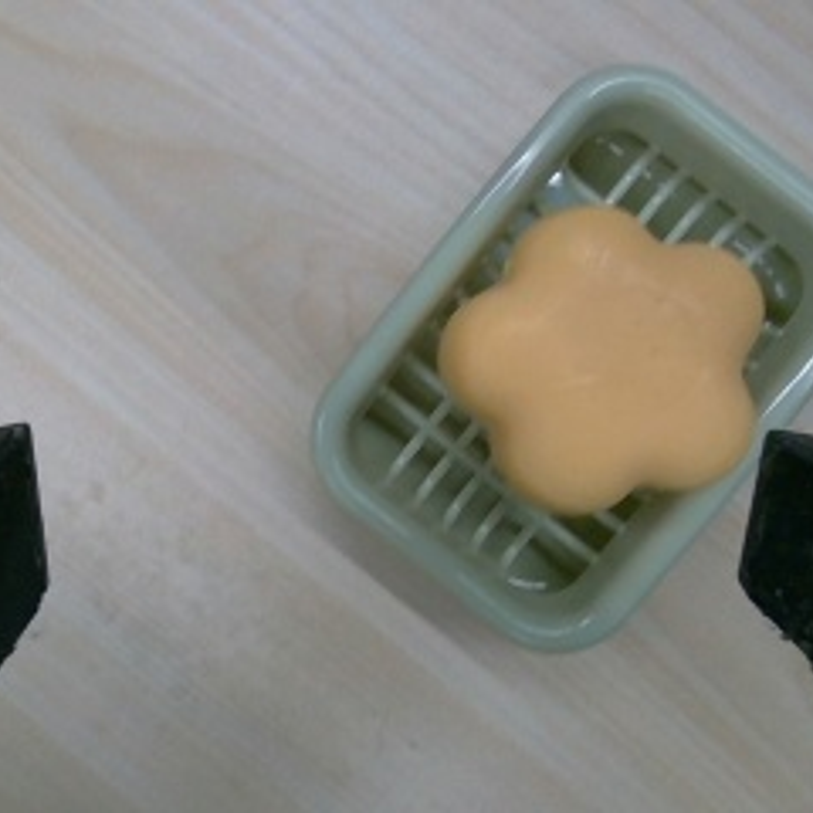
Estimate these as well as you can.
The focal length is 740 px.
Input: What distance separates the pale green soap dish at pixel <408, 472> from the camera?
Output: around 19.1 cm
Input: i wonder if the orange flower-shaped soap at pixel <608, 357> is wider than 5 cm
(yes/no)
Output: yes
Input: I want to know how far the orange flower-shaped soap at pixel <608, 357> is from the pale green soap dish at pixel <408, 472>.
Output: around 6.3 cm
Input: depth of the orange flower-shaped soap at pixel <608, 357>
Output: around 14.7 cm
